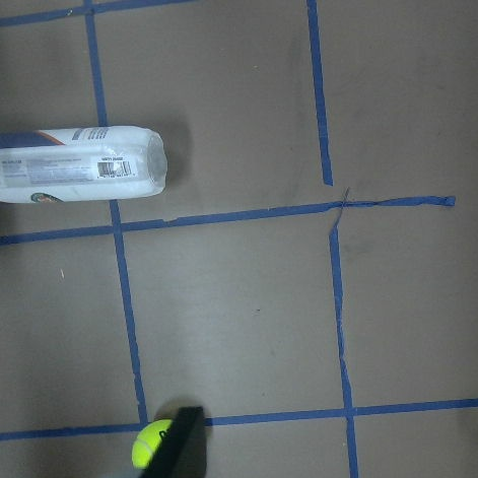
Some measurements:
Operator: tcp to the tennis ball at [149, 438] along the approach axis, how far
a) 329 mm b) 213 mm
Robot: a
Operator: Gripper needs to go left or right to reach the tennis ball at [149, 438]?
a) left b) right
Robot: a
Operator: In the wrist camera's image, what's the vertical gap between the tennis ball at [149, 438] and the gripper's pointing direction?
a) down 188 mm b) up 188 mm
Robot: a
